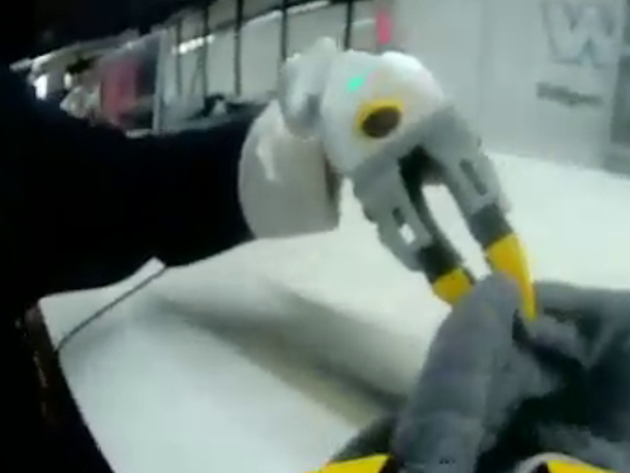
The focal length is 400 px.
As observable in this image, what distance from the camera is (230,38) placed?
15.909ft

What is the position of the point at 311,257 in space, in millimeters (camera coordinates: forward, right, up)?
(511, -5, -26)

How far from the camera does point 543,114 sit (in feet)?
7.741

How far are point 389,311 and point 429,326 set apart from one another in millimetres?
45

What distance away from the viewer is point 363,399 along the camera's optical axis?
0.917 ft

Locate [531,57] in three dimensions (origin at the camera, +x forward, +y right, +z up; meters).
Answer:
(2.277, 1.388, 1.319)

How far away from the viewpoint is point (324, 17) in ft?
12.743

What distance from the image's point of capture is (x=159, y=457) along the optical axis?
0.248 metres

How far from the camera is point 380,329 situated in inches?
14.01

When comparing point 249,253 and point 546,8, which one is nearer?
point 249,253

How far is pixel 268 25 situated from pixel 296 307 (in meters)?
4.841

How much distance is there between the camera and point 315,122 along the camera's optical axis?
0.733 feet

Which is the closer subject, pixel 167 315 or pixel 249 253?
pixel 167 315

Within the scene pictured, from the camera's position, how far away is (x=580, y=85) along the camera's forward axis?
210.0 centimetres

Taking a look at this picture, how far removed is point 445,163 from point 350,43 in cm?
405.6

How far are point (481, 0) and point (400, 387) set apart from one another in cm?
288.9

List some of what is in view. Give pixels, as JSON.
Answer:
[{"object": "dark sleeve", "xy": [73, 229]}, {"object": "towel", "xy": [615, 397]}]
